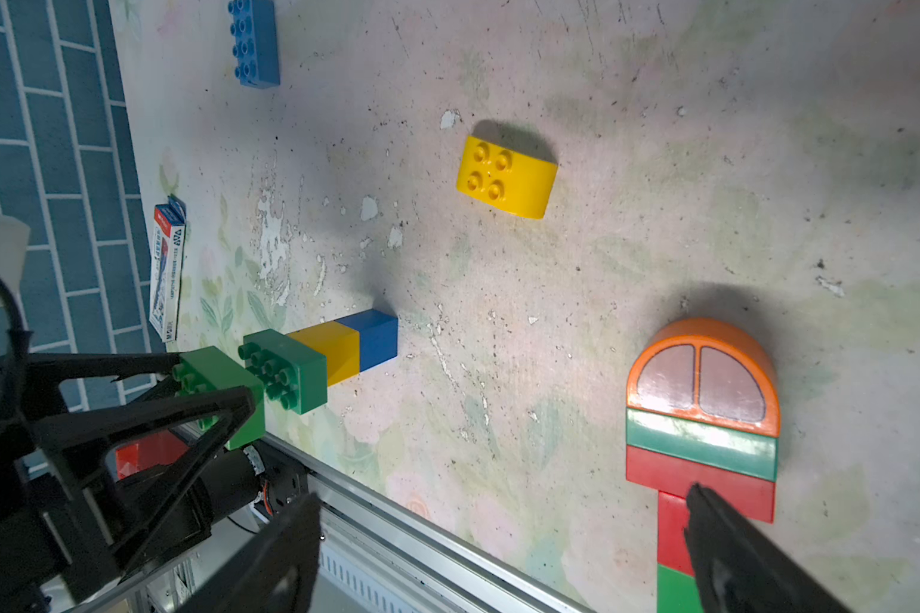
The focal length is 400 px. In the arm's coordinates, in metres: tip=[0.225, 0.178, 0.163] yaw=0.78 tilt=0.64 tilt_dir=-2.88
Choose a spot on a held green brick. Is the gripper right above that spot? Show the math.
Held green brick: at (219, 369)
Spot straight below the gripper: (631, 357)
Gap right in the image ≈ -0.201 m
Gap up in the image ≈ -0.019 m
Image right, in the arm's axes = (cos(yaw), sin(yaw)) = (cos(0.78), sin(0.78)) = (0.711, 0.703)
Image up, in the arm's axes = (-sin(yaw), cos(yaw)) = (-0.703, 0.711)
Move = gap right · image right + gap up · image up = -0.201 · (0.711, 0.703) + (-0.019) · (-0.703, 0.711) = (-0.130, -0.155) m
Target = tip + move = (0.225, 0.178) + (-0.130, -0.155) = (0.095, 0.023) m
Length of the move = √((-0.130)² + (-0.155)²) = 0.202 m
Lined up (within 0.02 m)? 0.202 ≥ 0.02, so no
